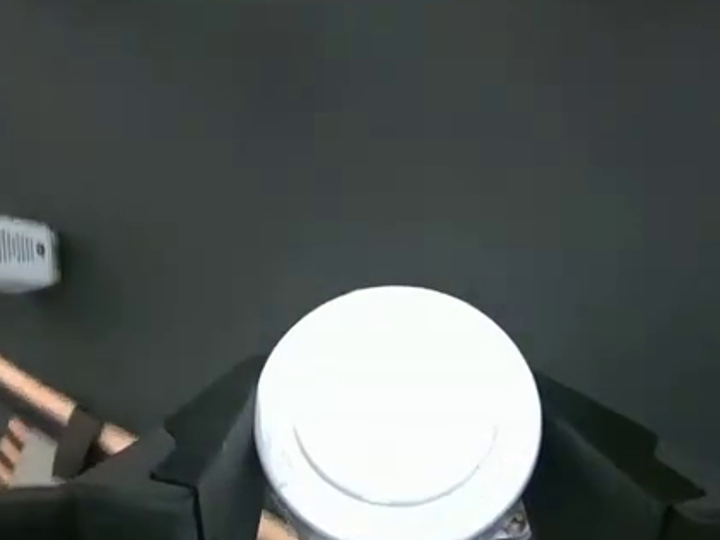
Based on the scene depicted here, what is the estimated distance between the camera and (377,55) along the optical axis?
361mm

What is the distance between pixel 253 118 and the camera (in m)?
0.379

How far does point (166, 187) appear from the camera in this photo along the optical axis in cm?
39.1

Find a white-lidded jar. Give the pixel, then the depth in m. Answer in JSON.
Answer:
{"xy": [397, 424], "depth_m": 0.083}

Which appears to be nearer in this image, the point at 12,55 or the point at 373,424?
the point at 373,424

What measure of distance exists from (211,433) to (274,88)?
1.117 ft

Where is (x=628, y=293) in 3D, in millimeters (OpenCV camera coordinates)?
(149, 13, 312)

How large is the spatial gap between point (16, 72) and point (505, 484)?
1.630ft

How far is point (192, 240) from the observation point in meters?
0.382

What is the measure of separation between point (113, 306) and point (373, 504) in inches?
14.34

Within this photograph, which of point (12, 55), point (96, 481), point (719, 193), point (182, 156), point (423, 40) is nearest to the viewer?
point (96, 481)

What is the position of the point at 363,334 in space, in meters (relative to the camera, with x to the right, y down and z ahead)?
(0.001, 0.011, 0.093)

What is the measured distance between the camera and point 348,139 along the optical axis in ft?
1.183

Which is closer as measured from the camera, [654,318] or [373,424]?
[373,424]

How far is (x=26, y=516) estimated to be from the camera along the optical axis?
0.033 meters

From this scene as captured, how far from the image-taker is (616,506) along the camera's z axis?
0.068m

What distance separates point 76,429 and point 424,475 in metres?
0.383

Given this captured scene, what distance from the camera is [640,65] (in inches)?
12.64
